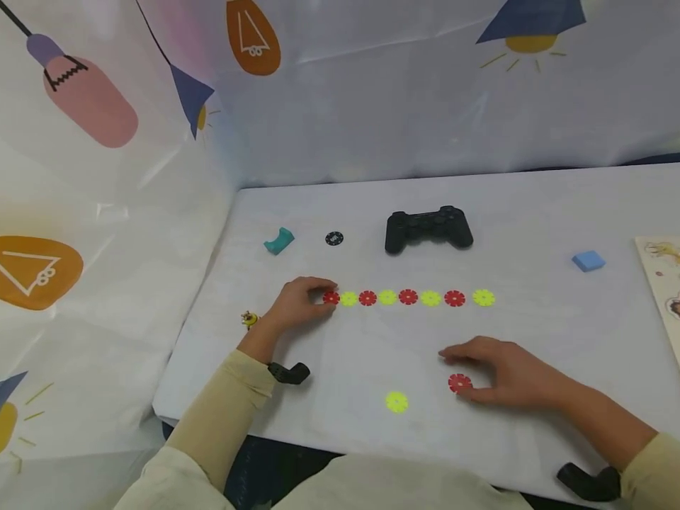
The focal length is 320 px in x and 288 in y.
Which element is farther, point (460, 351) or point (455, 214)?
point (455, 214)

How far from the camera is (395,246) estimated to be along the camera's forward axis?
64.2cm

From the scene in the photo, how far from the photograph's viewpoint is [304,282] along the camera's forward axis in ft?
1.854

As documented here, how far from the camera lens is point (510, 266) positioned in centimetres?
60.4

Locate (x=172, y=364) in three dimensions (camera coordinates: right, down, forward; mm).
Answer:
(-322, 236, 588)

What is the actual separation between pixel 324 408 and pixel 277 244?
359mm

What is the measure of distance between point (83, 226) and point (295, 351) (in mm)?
396

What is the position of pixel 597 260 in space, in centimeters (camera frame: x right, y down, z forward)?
(40.7, 1.0, 57.3)

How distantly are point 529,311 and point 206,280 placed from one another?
23.75 inches

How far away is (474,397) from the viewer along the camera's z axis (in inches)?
18.05

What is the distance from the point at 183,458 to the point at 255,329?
0.670 feet

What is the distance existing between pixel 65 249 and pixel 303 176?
1.721ft

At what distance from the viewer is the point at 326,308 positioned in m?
0.577

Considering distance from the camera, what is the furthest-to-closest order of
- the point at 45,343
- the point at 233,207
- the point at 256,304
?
the point at 233,207, the point at 256,304, the point at 45,343

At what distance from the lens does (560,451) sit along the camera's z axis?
1.446 ft

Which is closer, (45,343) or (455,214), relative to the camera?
(45,343)

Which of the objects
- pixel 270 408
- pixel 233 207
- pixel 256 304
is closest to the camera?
pixel 270 408

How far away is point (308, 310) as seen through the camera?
55.0cm

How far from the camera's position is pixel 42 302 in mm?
376

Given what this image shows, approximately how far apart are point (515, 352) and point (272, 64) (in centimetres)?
61.4

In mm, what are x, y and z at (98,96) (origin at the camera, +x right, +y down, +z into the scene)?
(-318, -233, 393)

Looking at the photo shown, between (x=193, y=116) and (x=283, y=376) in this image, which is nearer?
(x=283, y=376)

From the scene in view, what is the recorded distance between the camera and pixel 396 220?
0.644 m
